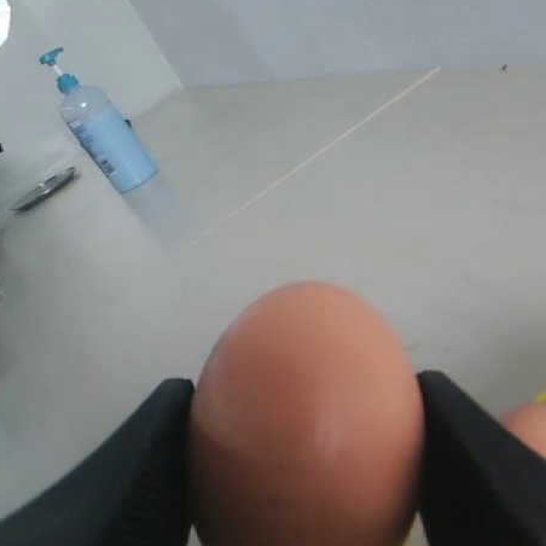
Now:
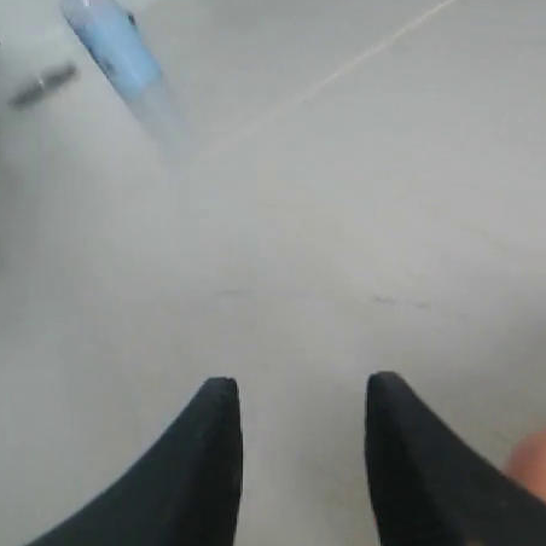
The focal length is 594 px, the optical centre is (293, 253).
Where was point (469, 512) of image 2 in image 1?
on the gripper
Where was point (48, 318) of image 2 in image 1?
[55, 399]
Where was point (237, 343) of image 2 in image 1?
hidden
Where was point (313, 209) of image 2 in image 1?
[304, 268]
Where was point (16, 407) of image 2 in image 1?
[24, 487]
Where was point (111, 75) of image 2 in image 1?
[109, 173]
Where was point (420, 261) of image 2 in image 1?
[406, 301]
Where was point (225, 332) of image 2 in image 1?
hidden
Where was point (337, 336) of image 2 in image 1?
hidden
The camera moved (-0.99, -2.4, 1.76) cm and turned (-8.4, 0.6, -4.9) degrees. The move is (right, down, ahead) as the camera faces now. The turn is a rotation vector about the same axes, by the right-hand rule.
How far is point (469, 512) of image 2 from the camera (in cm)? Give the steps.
Same point in image 1: it moves with the camera, so can't triangulate
Depth by eye ~ 7.0 cm
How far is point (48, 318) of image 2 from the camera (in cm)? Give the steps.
Same point in image 1: (55, 399)
Lens distortion: small
Without the rotation = (55, 399) rotated by (8.4, -0.6, 4.9) degrees = (45, 289)
Parallax in y = 289 - 318 = -29 px
Pixels from centre = 289 - 253 = 36 px
Depth = (focal length * move down - pixels from centre * move ahead) / parallax = (594 * (-2.4) - 36 * 1.76) / (-29) = (-1425.6 - 63.36) / (-29) = -1488.96 / (-29) = 51.3 cm
